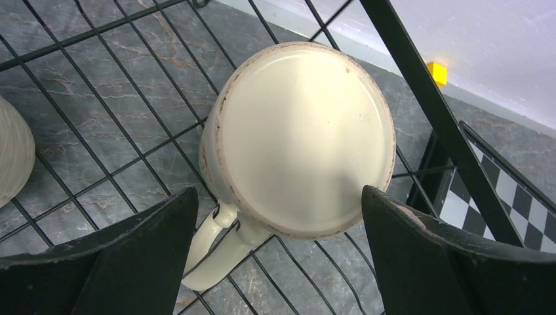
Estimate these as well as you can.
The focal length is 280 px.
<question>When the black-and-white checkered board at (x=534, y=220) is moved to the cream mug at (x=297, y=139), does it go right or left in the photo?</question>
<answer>left</answer>
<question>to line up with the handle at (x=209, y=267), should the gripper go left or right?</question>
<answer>left</answer>
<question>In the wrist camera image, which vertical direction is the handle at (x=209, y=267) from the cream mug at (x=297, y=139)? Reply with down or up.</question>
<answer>down</answer>
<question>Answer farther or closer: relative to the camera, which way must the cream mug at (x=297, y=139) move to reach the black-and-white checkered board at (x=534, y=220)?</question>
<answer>farther</answer>
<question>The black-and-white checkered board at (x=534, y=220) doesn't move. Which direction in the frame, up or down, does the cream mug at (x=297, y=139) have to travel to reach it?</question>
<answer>down</answer>
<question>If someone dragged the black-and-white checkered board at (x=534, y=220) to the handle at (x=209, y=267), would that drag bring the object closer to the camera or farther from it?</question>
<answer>closer</answer>
